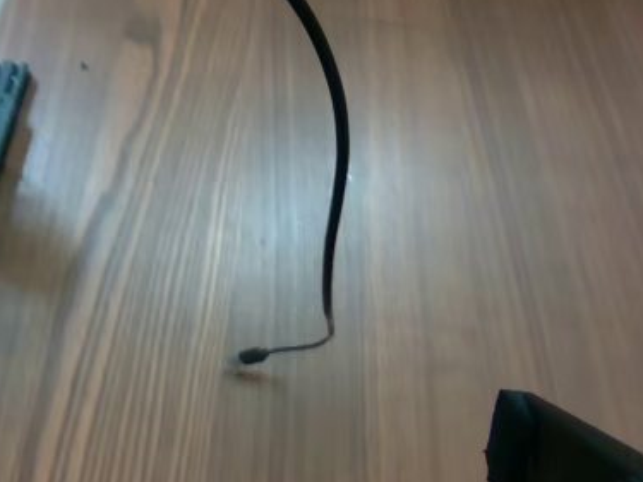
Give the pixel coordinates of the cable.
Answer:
(340, 131)

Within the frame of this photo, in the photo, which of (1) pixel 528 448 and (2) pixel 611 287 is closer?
(1) pixel 528 448

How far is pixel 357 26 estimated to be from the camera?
25.82 inches

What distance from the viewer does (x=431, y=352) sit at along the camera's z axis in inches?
19.99

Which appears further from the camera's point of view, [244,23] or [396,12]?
[396,12]

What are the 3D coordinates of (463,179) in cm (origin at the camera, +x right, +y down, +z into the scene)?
(14.2, -6.4, 59.3)

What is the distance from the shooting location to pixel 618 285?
0.576 metres

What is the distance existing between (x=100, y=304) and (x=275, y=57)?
332 mm

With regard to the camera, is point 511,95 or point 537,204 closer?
point 537,204

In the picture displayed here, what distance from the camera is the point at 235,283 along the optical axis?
49.5 cm

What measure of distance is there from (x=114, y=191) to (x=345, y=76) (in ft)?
0.933

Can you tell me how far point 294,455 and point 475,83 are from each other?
1.468 feet

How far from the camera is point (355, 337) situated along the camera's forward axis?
498 mm

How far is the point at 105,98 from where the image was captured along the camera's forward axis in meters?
0.546

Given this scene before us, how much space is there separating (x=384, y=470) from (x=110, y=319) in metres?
0.254

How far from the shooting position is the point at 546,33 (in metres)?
0.710

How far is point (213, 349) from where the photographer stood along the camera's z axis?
46.7 cm

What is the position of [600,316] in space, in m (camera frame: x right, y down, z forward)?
(0.253, 0.069, 0.558)
